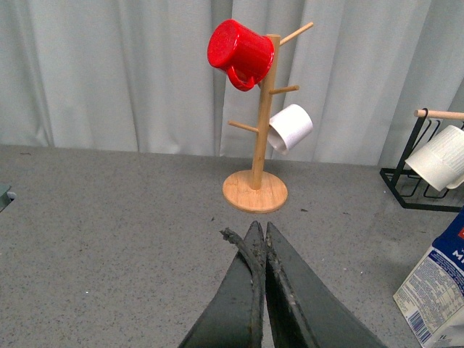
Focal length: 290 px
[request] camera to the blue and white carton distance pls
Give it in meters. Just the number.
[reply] 0.331
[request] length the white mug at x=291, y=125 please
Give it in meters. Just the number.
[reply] 0.090
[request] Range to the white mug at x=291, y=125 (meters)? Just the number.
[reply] 0.495
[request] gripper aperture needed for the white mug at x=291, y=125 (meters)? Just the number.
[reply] 0.063
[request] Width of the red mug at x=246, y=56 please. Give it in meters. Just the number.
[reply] 0.091
